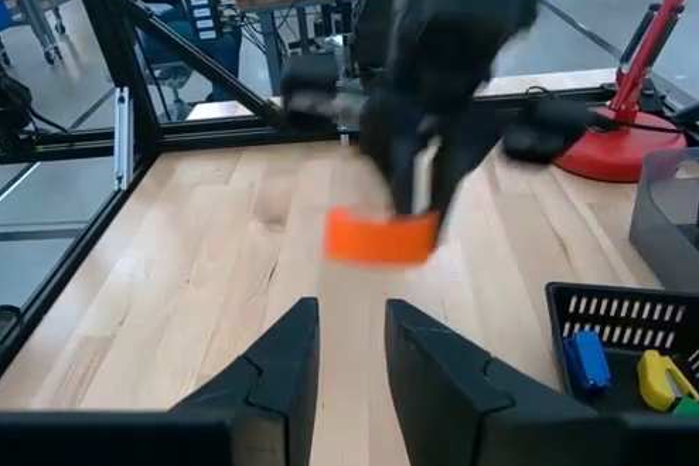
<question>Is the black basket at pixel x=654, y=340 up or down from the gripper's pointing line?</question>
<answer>down</answer>
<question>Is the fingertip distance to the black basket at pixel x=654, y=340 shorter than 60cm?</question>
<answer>yes</answer>
